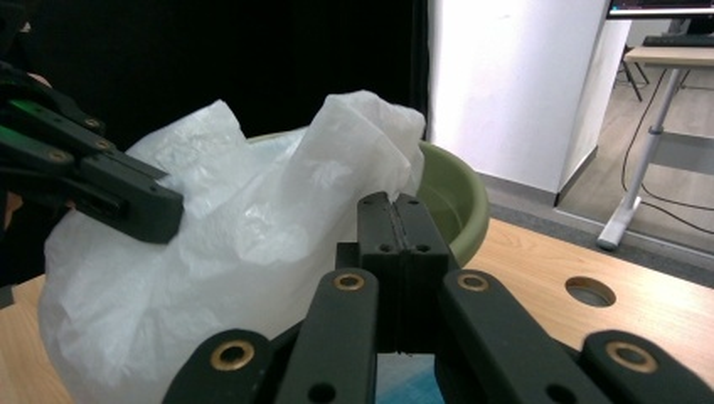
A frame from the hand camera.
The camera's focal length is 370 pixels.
[INFO] farther item, the spot at pixel 59,83 vs the spot at pixel 642,133: the spot at pixel 642,133
[INFO] the spot at pixel 571,332 camera range: 361 mm
[INFO] farther from camera (the spot at pixel 458,101 vs the spot at pixel 591,233): the spot at pixel 458,101
[INFO] estimated depth of the spot at pixel 85,270: 146 mm
[INFO] depth at the spot at pixel 654,367: 54 mm
